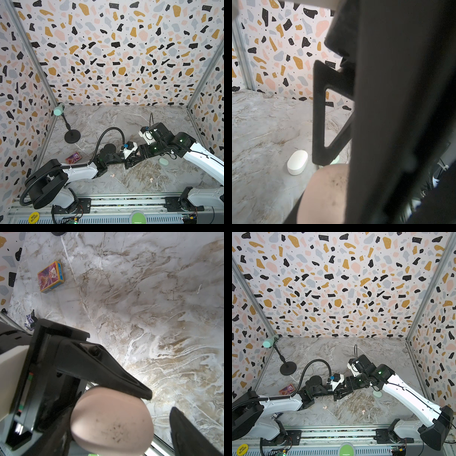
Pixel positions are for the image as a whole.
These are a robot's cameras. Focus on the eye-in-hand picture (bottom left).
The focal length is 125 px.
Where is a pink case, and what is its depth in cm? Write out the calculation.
Location: (110, 416)
Opposite edges: (71, 412), (153, 435)
Size in the image = sqrt((153 - 71)^2 + (435 - 412)^2) = 85 px
Real size ≈ 5.9 cm
Depth = focal length * real size / size in the image = 125 * 5.9 / 85 = 8.7 cm
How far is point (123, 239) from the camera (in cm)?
31.2
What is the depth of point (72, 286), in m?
0.38
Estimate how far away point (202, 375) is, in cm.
25.2
